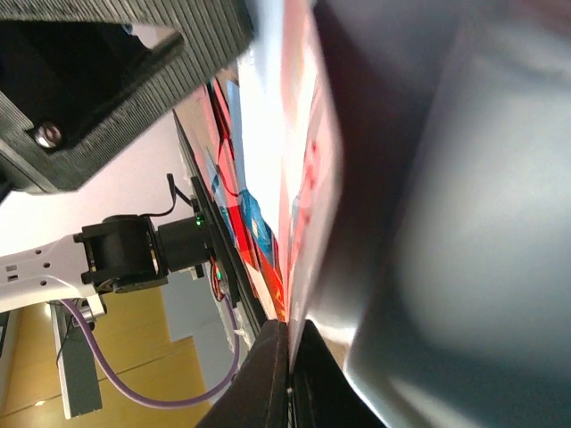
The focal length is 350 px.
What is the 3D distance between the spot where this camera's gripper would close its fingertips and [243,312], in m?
0.297

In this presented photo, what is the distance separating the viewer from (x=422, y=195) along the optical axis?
62mm

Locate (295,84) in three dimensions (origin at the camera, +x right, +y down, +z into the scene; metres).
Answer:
(0.003, -0.035, 0.094)

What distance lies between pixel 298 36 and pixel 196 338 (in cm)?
369.5

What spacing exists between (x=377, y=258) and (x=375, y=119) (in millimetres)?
33

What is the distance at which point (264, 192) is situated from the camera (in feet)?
0.469

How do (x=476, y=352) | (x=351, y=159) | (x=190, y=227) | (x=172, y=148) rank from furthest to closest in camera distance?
1. (x=172, y=148)
2. (x=190, y=227)
3. (x=351, y=159)
4. (x=476, y=352)

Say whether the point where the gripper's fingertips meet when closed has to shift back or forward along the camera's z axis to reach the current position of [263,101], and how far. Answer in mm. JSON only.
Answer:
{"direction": "forward", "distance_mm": 20}

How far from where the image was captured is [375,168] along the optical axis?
7.4cm

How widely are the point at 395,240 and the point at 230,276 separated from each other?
0.315 m

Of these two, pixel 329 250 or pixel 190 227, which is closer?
pixel 329 250

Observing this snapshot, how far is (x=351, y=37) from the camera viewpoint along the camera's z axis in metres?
0.068

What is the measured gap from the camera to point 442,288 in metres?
0.064

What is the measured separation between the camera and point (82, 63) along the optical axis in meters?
0.116

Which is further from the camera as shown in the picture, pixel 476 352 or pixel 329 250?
pixel 329 250

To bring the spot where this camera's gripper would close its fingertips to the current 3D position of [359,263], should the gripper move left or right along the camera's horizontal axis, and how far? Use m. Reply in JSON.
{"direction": "right", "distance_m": 0.018}

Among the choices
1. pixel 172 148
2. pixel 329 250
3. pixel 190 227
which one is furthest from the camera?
pixel 172 148

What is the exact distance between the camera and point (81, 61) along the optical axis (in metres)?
0.116

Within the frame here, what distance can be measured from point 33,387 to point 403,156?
3273 mm

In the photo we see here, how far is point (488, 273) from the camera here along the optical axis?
0.053m

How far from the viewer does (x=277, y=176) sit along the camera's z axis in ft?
0.414

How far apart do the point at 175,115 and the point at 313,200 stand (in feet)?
1.773

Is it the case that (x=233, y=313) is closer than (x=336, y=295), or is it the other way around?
(x=336, y=295)

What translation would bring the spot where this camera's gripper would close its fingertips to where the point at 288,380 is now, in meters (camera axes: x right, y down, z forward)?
(-0.001, 0.000, -0.024)

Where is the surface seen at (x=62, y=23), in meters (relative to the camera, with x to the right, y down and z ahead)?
(-0.069, -0.060, 0.108)

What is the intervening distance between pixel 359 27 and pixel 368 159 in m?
0.026

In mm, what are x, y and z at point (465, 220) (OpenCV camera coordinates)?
(29, 1, 54)
